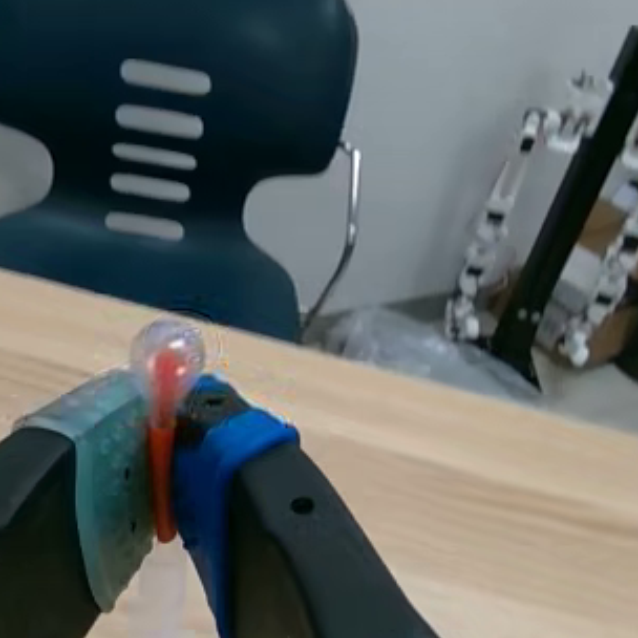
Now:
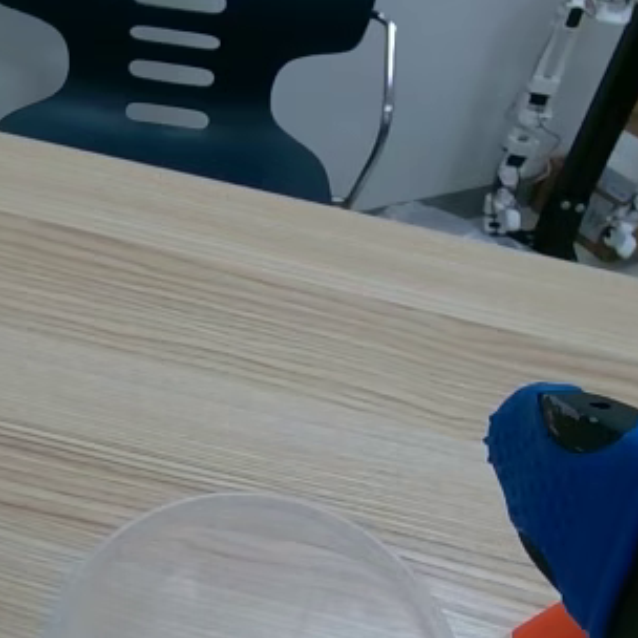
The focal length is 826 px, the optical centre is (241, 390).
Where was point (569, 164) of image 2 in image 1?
[525, 276]
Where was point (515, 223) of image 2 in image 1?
[474, 330]
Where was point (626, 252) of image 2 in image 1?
[579, 360]
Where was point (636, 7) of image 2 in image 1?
[583, 139]
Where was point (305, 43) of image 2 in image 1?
[276, 164]
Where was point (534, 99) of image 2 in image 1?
[491, 217]
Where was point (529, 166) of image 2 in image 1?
[488, 277]
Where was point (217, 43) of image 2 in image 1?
[194, 162]
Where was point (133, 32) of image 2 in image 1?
[115, 150]
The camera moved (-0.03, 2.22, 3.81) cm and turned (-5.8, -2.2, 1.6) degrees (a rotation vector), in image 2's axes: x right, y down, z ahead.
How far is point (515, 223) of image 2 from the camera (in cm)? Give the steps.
Same point in image 1: (474, 330)
Lens distortion: small
With the camera's turn undone = (474, 330) rotated by (5.8, 2.2, -1.6) degrees = (509, 237)
Parallax in y = 237 - 223 = 14 px
Pixels from centre = 237 - 390 = -153 px
Depth = (focal length · move down - pixels from centre · move ahead) / parallax = (826 · 2.22 - (-153) · 3.81) / 14 = (1833.72 - (-582.93)) / 14 = 2416.65 / 14 = 172.6 cm
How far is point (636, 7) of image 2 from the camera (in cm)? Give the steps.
Same point in image 1: (583, 139)
Lens distortion: too large to triangulate
Estimated depth ≈ 142.1 cm
